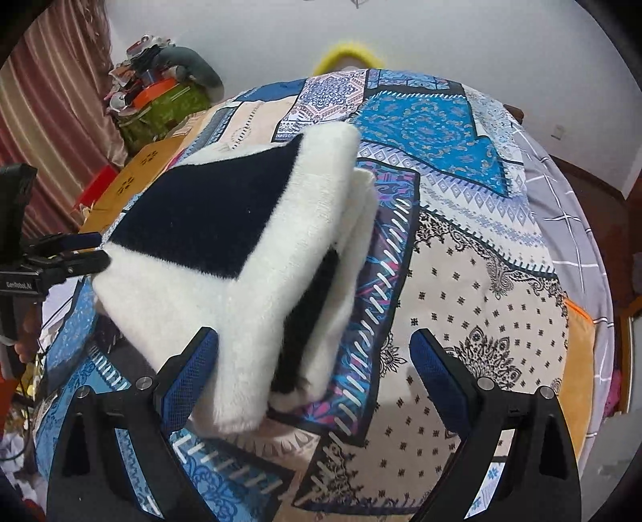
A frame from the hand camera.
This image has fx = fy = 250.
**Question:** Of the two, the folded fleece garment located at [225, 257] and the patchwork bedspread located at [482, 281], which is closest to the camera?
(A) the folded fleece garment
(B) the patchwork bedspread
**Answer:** A

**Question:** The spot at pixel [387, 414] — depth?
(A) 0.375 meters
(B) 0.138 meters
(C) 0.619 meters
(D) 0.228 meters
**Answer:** B

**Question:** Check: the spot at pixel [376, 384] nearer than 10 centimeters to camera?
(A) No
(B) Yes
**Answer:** A

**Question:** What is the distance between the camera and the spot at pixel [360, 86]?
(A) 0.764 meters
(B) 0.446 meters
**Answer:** B

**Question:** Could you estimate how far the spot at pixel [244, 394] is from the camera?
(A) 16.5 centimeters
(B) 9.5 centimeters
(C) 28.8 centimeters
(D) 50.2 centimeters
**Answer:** B

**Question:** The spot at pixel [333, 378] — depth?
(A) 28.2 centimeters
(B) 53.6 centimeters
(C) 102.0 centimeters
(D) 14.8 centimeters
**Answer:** D

